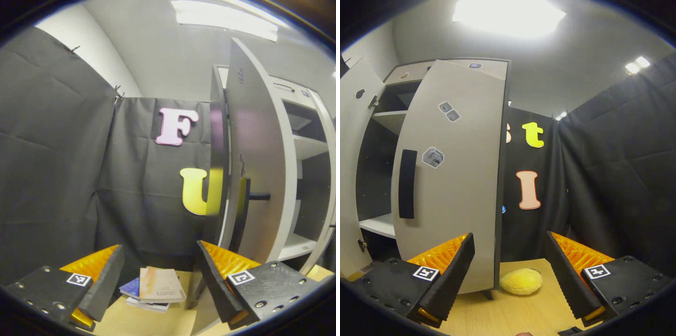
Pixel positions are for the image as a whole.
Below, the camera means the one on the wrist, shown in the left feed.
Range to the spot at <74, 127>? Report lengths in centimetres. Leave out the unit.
65.4
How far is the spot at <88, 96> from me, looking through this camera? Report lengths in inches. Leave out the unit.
28.7
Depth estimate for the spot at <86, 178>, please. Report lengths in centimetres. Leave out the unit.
76.1
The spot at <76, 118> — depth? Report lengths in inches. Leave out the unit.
26.1
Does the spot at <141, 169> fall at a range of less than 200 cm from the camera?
yes
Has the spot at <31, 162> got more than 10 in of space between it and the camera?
yes
